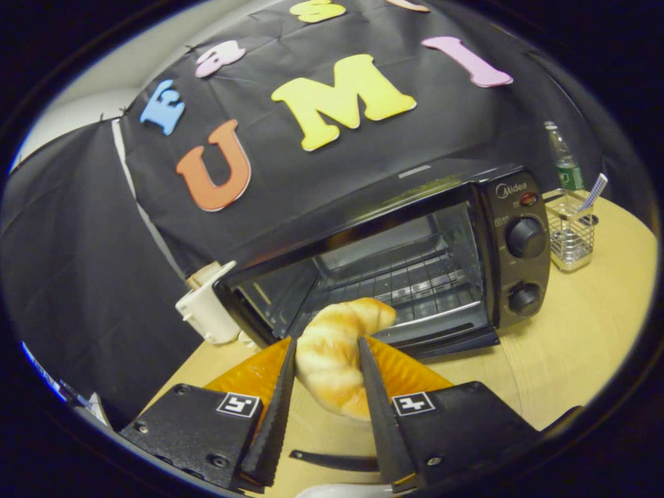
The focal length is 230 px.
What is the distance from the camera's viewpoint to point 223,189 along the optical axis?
65.1 centimetres

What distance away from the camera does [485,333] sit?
18.2cm

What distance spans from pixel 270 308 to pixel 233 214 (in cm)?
52.1

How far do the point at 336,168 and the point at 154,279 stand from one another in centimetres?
86.1

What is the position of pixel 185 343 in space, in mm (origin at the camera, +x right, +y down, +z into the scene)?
(-635, 463, 730)

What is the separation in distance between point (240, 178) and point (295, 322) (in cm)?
55.6

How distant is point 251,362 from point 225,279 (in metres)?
0.146

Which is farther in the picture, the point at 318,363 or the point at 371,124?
the point at 371,124

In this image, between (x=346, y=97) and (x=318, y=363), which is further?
(x=346, y=97)

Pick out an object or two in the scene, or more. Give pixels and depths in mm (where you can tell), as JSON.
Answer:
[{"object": "black electric oven", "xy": [407, 256]}, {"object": "door handle", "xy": [330, 460]}, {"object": "bottle", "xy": [562, 162]}, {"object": "wire holder", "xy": [569, 232]}, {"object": "golden croissant", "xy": [334, 353], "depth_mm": 112}]

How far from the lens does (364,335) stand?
140mm

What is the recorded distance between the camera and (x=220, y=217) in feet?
2.242

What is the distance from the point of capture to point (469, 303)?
0.731 feet

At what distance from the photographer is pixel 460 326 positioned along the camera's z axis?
0.206m

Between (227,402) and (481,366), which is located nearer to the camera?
(227,402)

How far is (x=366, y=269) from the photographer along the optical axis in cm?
40.9

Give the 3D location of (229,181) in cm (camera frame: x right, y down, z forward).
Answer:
(-33.2, -25.2, 63.9)

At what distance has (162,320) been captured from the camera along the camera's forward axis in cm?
68.6
